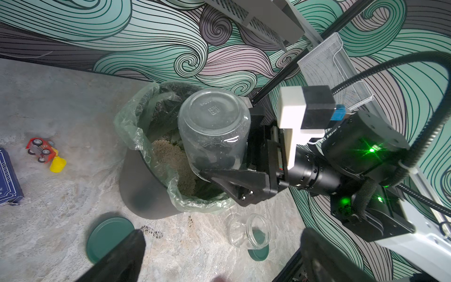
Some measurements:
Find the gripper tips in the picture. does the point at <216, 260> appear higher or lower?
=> Lower
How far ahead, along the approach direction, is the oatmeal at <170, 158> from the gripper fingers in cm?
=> Around 27.3 centimeters
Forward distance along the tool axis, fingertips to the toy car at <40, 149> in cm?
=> Around 20.4 centimeters
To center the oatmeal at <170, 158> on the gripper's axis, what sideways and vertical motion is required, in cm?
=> 12.9 centimeters to the left; 12.1 centimeters down
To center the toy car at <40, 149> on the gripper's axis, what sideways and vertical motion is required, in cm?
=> 35.1 centimeters to the left; 5.7 centimeters down
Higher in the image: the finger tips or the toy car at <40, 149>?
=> The toy car at <40, 149>
